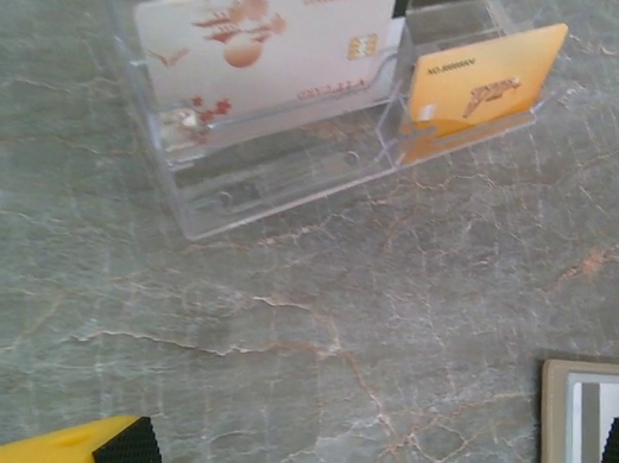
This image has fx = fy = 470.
The white credit card near (259, 46) sits 5.9 inches from the camera.
The card holder near (231, 171) sits 7.8 inches from the camera.
The TCP, moving up or down in the tool frame to center on the card holder near (231, 171), needs to go 0.9 inches up.
Lining the jaws up with the white credit card near (259, 46) requires a translation of 1.6 inches left and 2.8 inches up.
The side of the gripper that the card holder near (231, 171) is on is the left.
